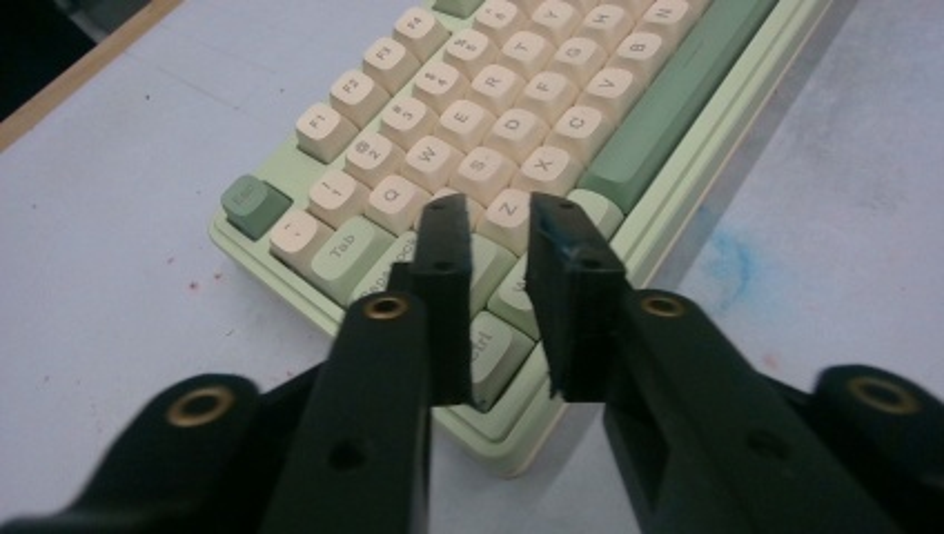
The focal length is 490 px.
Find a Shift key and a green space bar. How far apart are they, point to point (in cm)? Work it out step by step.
Shift key: pixel (346, 259), depth ≈ 15.1 cm
Green space bar: pixel (624, 167), depth ≈ 14.3 cm
Gap across the image ≈ 8.9 cm
Depth gap = 15.1 − 14.3 = 0.8 cm
Total distance = √(gap across the image² + depth gap²) = √(8.9² + 0.8²) = 8.9 cm
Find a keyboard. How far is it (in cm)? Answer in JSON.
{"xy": [584, 101], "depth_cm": 16.1}
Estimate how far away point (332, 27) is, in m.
0.281
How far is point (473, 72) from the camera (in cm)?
17.9
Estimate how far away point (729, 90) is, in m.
0.156
